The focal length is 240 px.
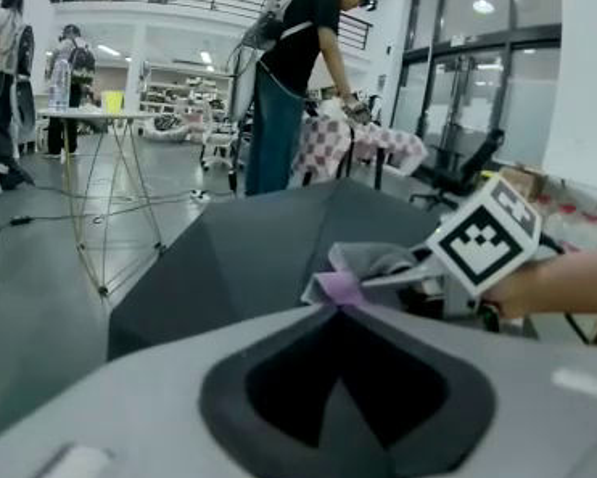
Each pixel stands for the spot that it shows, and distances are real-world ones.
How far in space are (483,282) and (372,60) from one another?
6.329m

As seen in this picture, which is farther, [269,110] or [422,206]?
[422,206]

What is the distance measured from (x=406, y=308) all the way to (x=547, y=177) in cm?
309.5

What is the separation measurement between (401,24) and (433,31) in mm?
860

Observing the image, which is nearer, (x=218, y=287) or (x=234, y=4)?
(x=218, y=287)

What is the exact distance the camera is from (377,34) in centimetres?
424.2

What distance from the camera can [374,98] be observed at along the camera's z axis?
443.3 centimetres

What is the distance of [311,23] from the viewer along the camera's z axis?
0.954 m

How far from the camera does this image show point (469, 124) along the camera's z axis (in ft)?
10.097

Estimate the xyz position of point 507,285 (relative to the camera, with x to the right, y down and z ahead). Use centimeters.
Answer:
(18.6, 5.2, 17.7)

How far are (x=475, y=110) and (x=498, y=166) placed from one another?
104.1 centimetres

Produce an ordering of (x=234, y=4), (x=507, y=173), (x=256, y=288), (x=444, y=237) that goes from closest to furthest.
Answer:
(x=444, y=237), (x=256, y=288), (x=507, y=173), (x=234, y=4)

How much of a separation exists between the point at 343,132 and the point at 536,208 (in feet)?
7.159

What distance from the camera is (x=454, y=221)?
173 mm

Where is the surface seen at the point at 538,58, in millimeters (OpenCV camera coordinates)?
(3278, -2311, 1753)

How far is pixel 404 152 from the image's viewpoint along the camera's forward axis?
1475mm

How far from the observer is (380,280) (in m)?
0.267

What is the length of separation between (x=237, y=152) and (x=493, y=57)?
4.129 m

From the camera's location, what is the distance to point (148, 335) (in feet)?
0.847

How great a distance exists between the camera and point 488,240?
0.514 ft

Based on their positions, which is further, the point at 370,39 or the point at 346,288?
the point at 370,39

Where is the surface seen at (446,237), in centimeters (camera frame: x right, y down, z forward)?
(12.1, 0.3, 17.9)

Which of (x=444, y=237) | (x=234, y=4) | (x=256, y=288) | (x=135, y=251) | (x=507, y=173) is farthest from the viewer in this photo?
(x=234, y=4)
